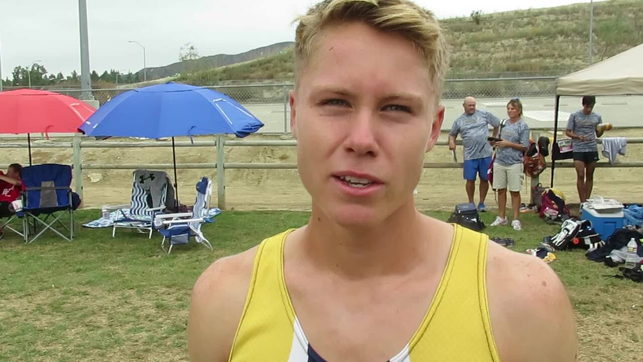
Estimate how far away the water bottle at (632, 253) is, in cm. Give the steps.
Opposite edges: (634, 237), (631, 268)
Actual size: about 30.4 cm
Size in pixels = sqrt((634 - 631)^2 + (268 - 237)^2) = 31 px
Focal length: about 610 px
Depth = focal length * actual size / size in pixels = 610 * 30.4 / 31 = 598.2 cm
